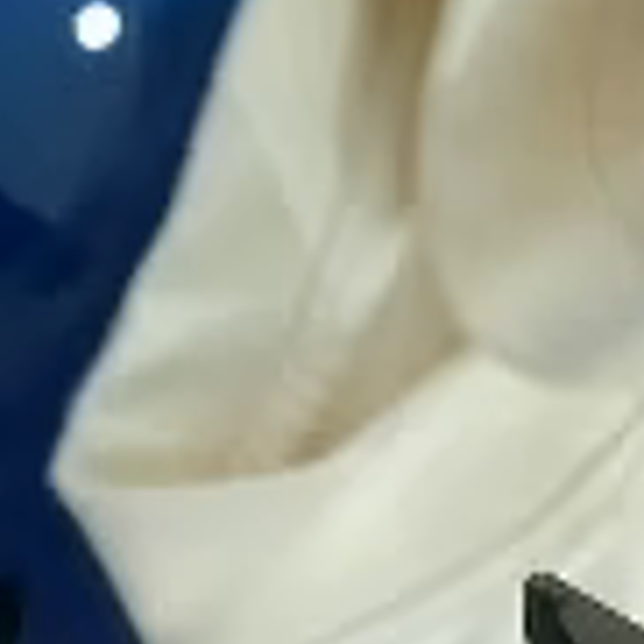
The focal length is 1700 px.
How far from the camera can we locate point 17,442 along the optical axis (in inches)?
6.45

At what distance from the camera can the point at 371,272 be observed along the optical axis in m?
0.178

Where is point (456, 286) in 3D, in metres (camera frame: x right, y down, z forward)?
(0.014, -0.004, 0.178)

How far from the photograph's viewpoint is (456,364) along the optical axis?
7.14 inches

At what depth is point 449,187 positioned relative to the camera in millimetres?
175

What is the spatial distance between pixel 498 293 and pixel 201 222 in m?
0.033

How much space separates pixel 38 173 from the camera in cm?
15.3

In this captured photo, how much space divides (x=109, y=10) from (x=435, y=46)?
0.036m

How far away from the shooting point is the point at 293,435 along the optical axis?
177mm

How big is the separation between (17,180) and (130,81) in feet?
0.046

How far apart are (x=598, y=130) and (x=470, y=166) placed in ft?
0.046

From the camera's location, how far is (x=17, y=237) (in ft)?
0.507

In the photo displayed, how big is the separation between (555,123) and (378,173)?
0.063 ft

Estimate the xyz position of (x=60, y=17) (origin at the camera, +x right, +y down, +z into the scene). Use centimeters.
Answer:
(-2.3, -2.7, 14.8)

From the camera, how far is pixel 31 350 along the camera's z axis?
0.161 meters

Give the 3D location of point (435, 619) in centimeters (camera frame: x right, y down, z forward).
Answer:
(1.2, 3.2, 18.2)

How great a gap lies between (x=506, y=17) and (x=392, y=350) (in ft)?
0.119

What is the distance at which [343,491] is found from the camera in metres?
0.175
